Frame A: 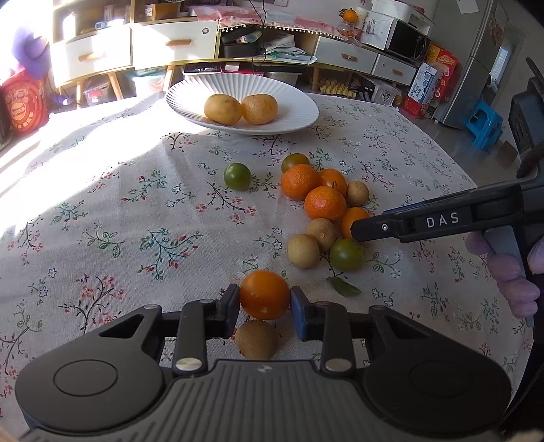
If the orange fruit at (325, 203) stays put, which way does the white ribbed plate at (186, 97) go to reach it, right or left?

right

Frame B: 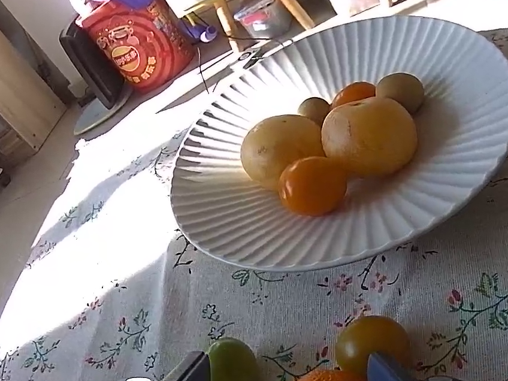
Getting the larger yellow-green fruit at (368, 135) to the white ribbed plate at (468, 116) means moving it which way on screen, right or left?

right

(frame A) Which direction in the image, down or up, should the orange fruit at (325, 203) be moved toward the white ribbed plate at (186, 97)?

up

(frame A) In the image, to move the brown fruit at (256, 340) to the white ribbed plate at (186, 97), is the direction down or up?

up

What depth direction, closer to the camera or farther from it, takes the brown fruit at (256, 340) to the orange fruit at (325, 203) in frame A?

farther

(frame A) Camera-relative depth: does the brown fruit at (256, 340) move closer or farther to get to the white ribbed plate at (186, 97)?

farther

